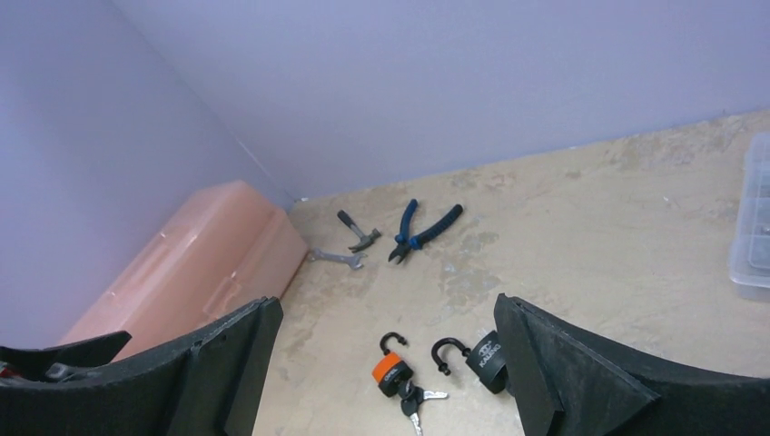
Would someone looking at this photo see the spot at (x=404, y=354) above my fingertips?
no
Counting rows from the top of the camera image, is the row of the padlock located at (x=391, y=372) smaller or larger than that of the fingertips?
larger
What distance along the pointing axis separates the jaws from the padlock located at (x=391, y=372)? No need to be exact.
12 cm
